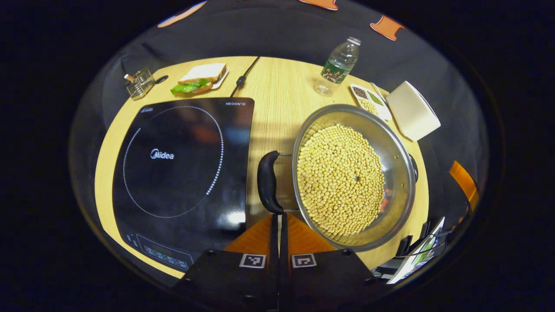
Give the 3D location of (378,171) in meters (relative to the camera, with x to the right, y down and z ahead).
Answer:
(0.213, 0.029, 0.235)

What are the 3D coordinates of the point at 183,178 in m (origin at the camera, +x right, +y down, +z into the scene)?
(-0.120, 0.027, 0.148)

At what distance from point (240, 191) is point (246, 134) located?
8.9cm

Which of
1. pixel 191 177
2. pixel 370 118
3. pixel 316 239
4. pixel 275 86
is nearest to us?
pixel 316 239

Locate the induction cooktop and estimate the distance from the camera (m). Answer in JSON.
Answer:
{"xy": [182, 173], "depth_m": 0.150}

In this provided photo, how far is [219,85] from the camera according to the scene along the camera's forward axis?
277 millimetres

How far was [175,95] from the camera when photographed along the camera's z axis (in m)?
0.260

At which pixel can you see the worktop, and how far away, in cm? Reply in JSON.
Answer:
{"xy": [277, 99], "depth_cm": 28.9}

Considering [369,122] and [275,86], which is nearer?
[369,122]

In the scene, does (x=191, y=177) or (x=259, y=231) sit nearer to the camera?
(x=259, y=231)

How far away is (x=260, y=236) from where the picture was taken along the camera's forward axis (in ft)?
0.310

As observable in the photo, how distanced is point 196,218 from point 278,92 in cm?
32.9

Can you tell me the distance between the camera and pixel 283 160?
225mm

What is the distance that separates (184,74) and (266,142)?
17.31 inches

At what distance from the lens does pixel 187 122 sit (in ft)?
0.582

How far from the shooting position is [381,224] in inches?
6.88

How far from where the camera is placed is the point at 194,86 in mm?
245

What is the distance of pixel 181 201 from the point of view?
0.446 ft

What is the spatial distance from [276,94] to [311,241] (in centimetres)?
32.4
